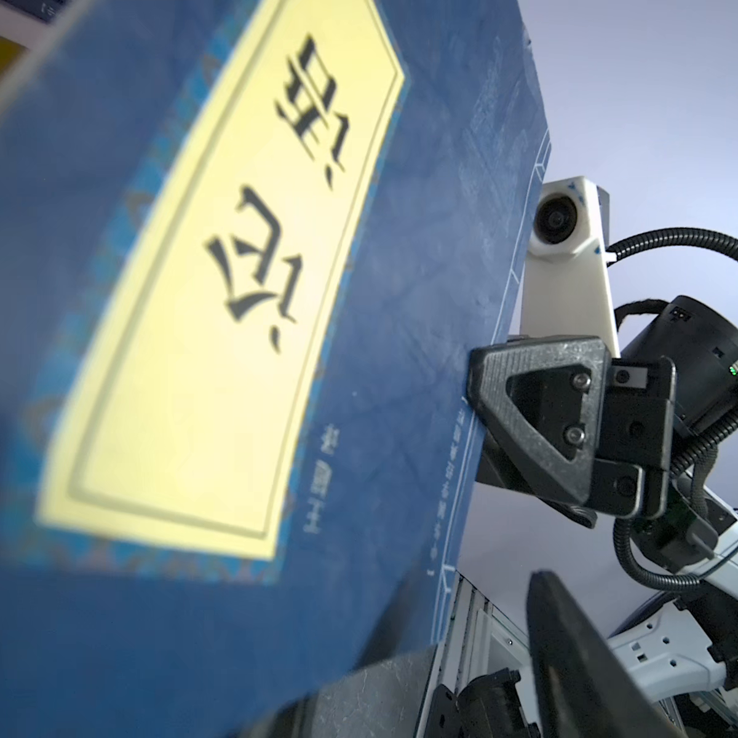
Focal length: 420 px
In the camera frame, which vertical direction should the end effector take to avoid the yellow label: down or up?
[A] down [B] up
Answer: [A] down
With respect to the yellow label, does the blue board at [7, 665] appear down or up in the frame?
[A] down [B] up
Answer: [A] down
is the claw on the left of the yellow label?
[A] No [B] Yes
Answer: [A] No
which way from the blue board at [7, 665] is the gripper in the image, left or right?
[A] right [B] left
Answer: [A] right
